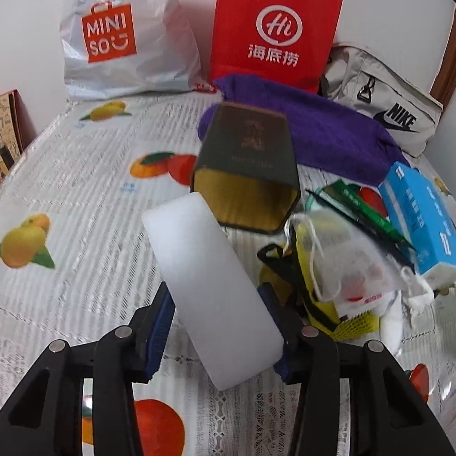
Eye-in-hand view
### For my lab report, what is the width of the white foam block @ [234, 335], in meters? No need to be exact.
0.03 m

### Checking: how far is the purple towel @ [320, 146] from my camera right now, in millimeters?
244 mm

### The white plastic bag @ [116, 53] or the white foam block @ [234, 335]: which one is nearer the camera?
the white foam block

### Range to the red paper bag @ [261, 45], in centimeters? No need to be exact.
31 cm

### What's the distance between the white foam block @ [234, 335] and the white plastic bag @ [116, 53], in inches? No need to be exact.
15 in

